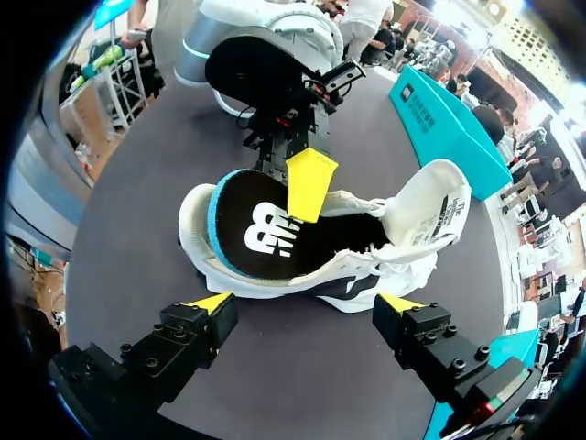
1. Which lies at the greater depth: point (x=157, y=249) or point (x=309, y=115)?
Point (x=157, y=249) is farther.
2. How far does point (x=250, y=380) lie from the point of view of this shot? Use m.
Depth: 0.154 metres.
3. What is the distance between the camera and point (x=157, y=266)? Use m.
Its depth is about 0.176 metres.
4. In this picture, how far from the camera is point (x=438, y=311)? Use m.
It's 0.064 metres away.
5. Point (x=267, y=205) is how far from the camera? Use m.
The camera is 0.112 metres from point (x=267, y=205).
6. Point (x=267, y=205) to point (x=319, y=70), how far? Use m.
Somewhere around 0.119 metres.
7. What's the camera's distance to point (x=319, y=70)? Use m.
It's about 0.119 metres away.
